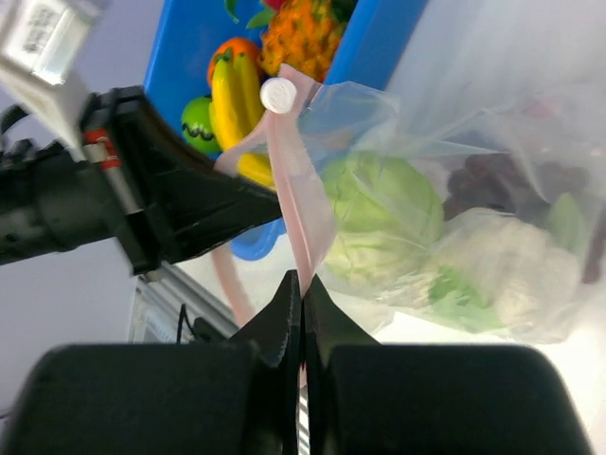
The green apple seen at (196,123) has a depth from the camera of 51.1 centimetres.
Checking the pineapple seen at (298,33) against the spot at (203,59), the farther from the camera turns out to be the spot at (203,59).
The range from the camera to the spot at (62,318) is 69.0 centimetres.
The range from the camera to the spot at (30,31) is 15.0 centimetres.
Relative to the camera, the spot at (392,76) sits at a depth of 41.5 centimetres.
